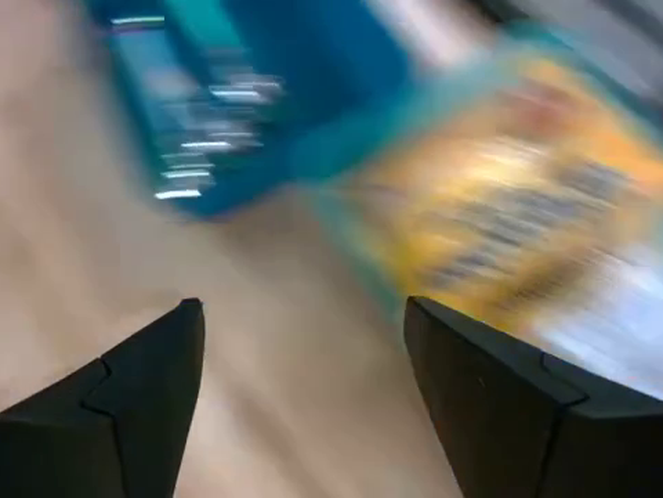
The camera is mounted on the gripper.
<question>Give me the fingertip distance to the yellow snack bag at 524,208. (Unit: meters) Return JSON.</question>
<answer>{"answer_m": 0.152}</answer>
